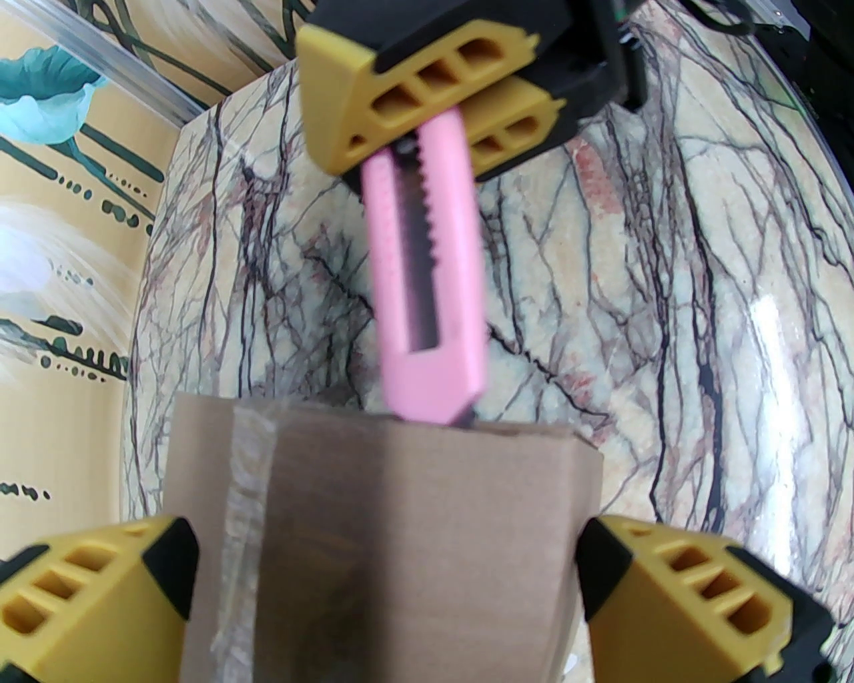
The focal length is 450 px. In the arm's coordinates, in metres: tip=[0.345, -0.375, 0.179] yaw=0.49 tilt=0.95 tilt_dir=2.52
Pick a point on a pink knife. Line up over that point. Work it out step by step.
Pink knife: pixel (427, 280)
Spot straight below the gripper: (364, 533)
Error right in the picture ≈ 0.019 m
Error up in the picture ≈ 0.055 m
Picture right, in the arm's axes = (cos(yaw), sin(yaw)) = (cos(0.49), sin(0.49)) = (0.882, 0.471)
Picture up, in the arm's axes = (-sin(yaw), cos(yaw)) = (-0.471, 0.882)
Move = error right * picture right + error up * picture up = 0.019 * (0.882, 0.471) + 0.055 * (-0.471, 0.882) = (-0.009, 0.057) m
Goal = tip + move = (0.345, -0.375) + (-0.009, 0.057) = (0.336, -0.318) m
Length of the move = sqrt((-0.009)^2 + 0.057^2) = 0.058 m
Lined up to begin with (within 0.02 m)? 0.058 >= 0.02, so no
